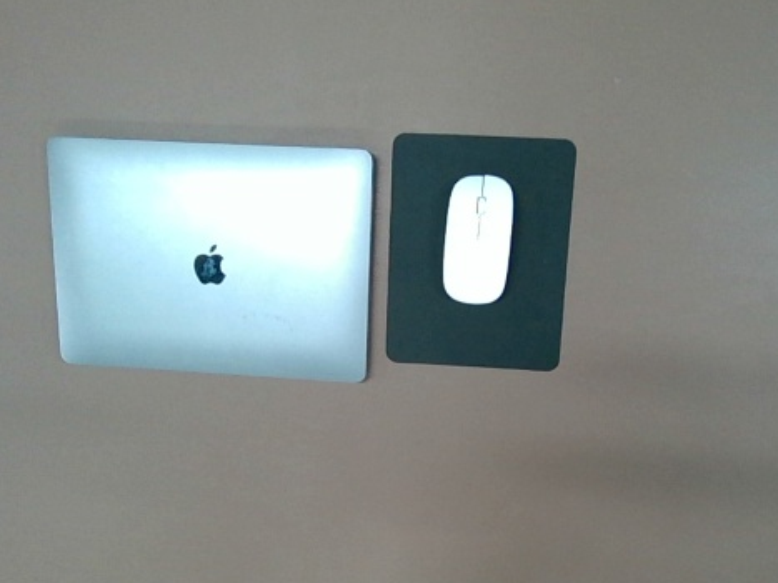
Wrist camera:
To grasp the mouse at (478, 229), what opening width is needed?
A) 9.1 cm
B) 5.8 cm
B

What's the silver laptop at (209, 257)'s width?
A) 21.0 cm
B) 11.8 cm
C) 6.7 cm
A

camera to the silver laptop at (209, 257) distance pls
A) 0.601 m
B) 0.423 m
A

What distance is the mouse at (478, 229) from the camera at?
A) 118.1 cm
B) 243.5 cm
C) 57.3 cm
C

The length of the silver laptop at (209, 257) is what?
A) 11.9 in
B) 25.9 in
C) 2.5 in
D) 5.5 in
A

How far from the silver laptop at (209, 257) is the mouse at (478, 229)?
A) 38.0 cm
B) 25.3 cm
B

